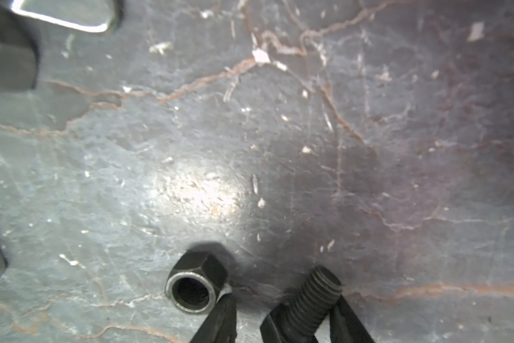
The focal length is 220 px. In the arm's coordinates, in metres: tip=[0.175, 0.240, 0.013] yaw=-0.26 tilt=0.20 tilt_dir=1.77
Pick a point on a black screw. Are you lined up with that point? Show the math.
Black screw: pixel (289, 327)
Going straight down, the gripper lands at: (280, 309)
Offset right in the picture ≈ 0.005 m
Offset up in the picture ≈ -0.002 m
Picture right, in the arm's axes = (cos(yaw), sin(yaw)) = (cos(-0.26), sin(-0.26)) = (0.966, -0.257)
Picture up, in the arm's axes = (-sin(yaw), cos(yaw)) = (0.257, 0.966)
Move = offset right × picture right + offset up × picture up = 0.005 × (0.966, -0.257) + (-0.002) × (0.257, 0.966) = (0.004, -0.003) m
New position = tip + move = (0.175, 0.240) + (0.004, -0.003) = (0.179, 0.237) m
Distance to move = √(0.004² + (-0.003)²) = 0.005 m
Lined up (within 0.02 m)? 0.005 < 0.02, so yes
